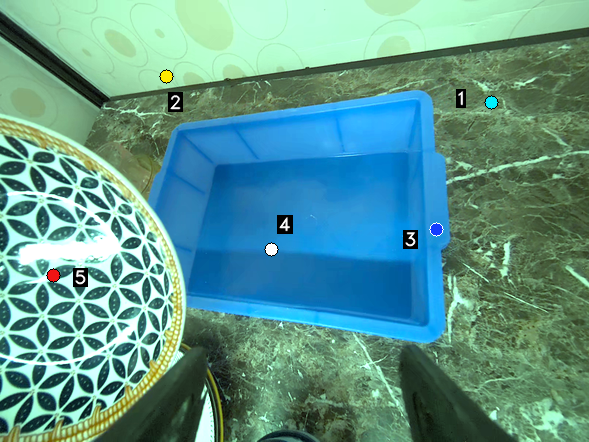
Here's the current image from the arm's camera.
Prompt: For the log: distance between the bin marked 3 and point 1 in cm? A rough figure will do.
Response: I'd say 25 cm.

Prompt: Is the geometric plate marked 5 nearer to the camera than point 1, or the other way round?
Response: It's the geometric plate marked 5.

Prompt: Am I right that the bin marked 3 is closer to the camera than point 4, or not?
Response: Yes.

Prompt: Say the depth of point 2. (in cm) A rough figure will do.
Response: I'd estimate 60 cm.

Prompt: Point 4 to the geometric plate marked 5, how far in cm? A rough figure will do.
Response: About 23 cm apart.

